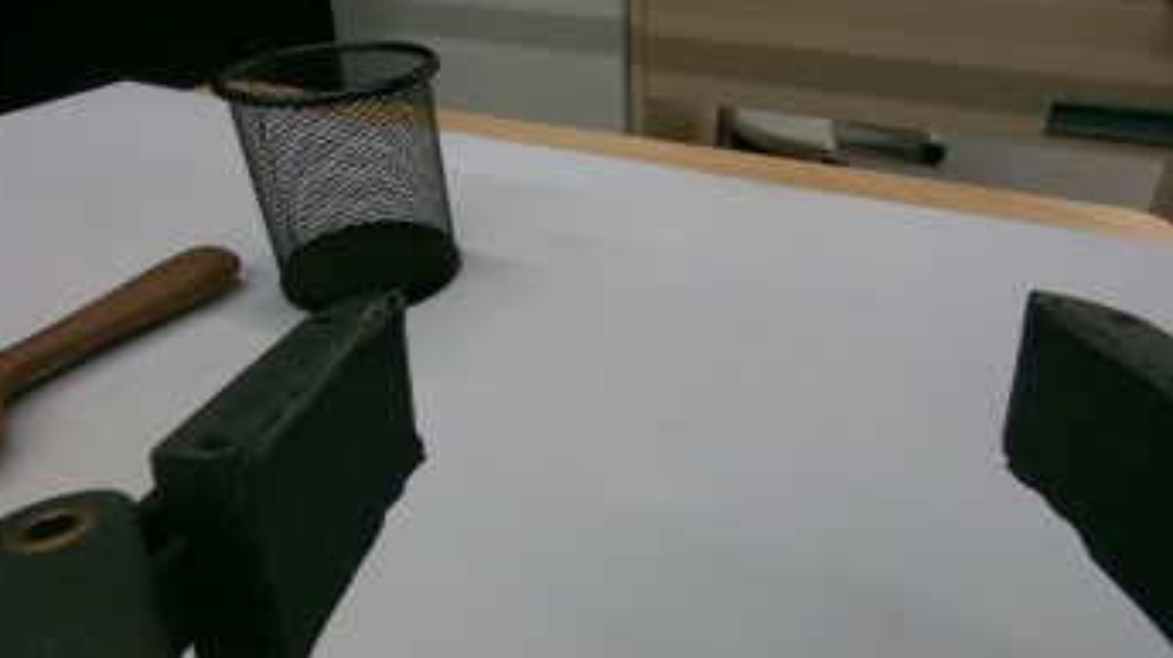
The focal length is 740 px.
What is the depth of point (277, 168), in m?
0.292
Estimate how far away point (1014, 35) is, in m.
1.275
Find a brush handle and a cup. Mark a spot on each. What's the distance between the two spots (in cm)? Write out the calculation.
Brush handle: at (93, 325), depth ~ 29.1 cm
Cup: at (339, 172), depth ~ 29.2 cm
Offset across the image ~ 11.5 cm
Depth offset = 29.2 - 29.1 = 0.1 cm
Straight-line distance = sqrt(offset across the image**2 + depth offset**2) = sqrt(11.5**2 + 0.1**2) = 11.5 cm
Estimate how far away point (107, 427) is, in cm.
26.0
